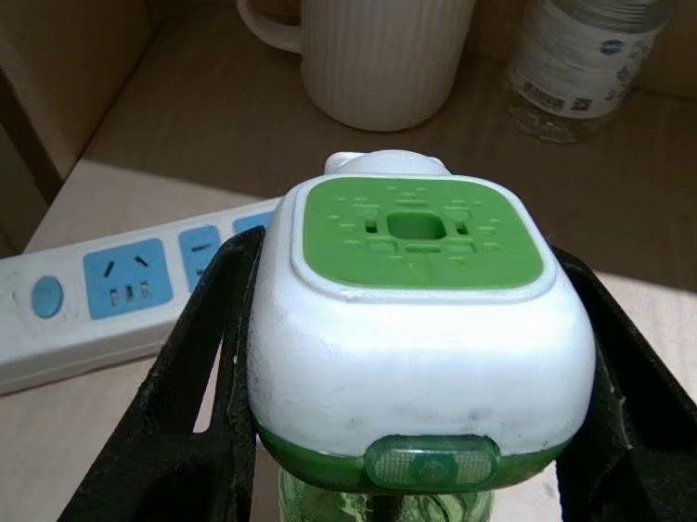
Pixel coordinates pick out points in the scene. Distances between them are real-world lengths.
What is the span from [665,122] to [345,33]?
22.1cm

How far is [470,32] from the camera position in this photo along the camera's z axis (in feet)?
1.315

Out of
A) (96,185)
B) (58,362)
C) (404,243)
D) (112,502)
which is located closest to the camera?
(112,502)

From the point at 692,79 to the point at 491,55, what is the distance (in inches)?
5.08

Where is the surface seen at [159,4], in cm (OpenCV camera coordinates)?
(-12.8, -17.3, 40.7)

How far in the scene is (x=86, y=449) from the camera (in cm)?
25.9

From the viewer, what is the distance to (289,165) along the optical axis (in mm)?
355

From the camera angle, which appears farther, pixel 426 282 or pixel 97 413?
pixel 97 413

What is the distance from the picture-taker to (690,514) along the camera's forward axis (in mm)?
66

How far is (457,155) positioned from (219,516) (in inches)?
12.54

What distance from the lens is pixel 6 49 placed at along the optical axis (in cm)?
27.0

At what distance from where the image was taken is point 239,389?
0.085 m

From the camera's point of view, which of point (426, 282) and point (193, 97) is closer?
point (426, 282)

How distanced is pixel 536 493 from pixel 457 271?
0.688ft

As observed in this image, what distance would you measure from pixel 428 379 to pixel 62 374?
0.800ft

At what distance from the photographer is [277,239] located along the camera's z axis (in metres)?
0.091

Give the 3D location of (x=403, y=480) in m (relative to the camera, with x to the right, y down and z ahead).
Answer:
(0.007, 0.028, 0.076)

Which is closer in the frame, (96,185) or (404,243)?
(404,243)

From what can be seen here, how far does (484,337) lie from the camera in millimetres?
76

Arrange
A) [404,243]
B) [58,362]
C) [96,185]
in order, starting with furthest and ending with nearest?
[96,185] → [58,362] → [404,243]

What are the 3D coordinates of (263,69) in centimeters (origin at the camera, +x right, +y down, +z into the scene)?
(-5.7, -12.7, 40.0)

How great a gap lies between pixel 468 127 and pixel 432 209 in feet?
0.990

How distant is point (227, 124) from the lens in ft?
1.219
